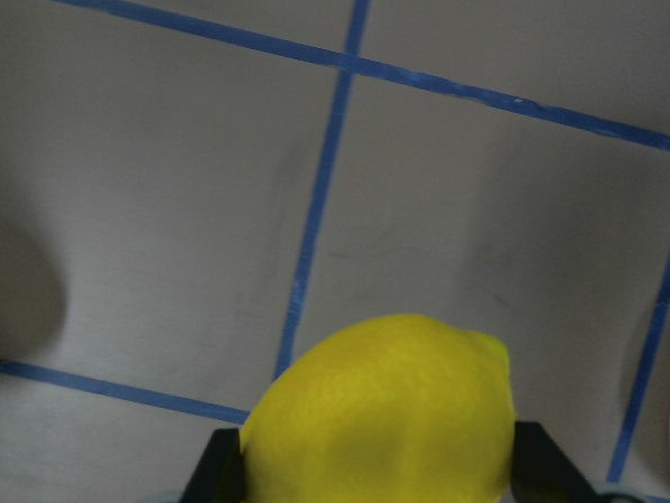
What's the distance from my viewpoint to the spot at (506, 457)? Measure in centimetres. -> About 14.7 cm.
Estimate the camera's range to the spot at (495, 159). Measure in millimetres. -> It's about 335 mm away.
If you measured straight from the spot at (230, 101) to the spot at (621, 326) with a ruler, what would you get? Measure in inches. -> They're about 11.6 in apart.
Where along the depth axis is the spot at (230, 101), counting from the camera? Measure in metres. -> About 0.327 m from the camera.
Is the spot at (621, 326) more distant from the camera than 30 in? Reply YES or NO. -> NO
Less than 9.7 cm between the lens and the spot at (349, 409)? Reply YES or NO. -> NO
